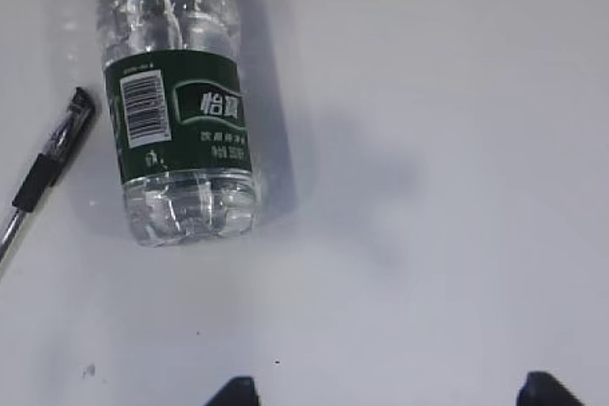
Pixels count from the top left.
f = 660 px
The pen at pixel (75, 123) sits 287mm from the gripper's fingertips.
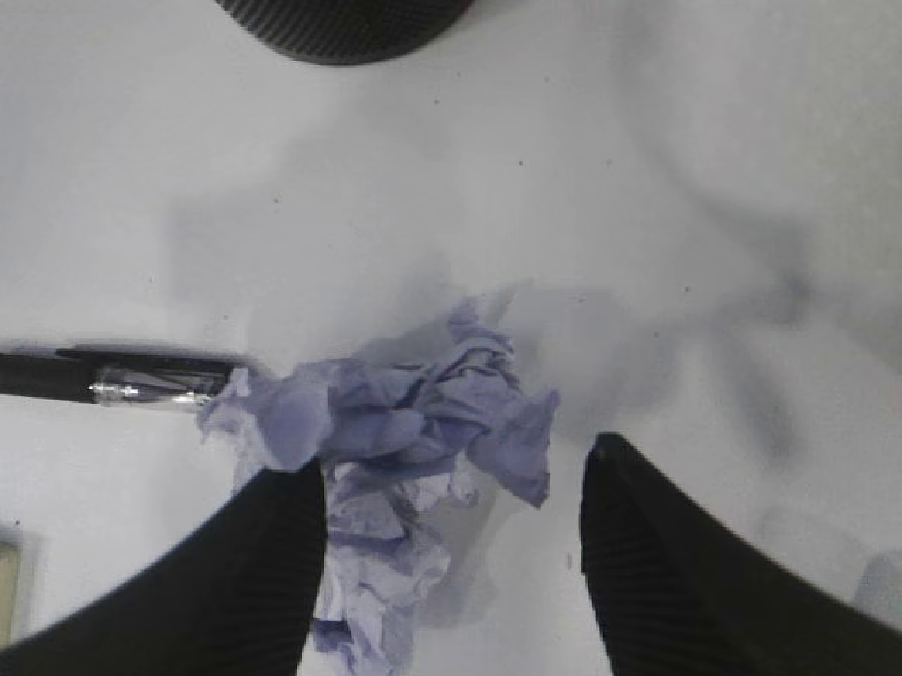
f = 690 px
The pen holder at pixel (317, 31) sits 92mm from the gripper's fingertips.
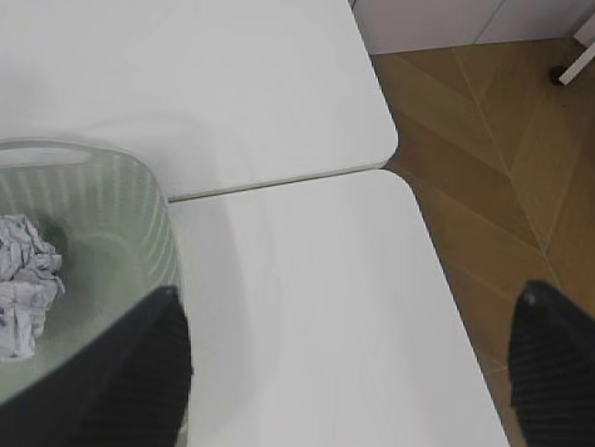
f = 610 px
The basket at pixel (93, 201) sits 334mm from the gripper's fingertips.
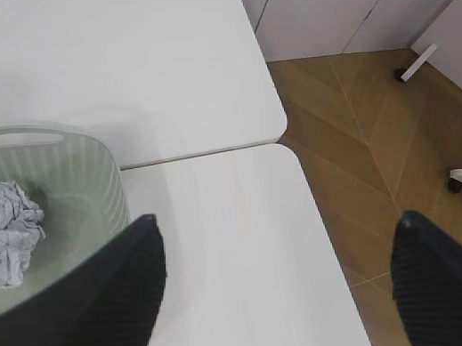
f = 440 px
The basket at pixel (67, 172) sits 344mm from the gripper's fingertips.
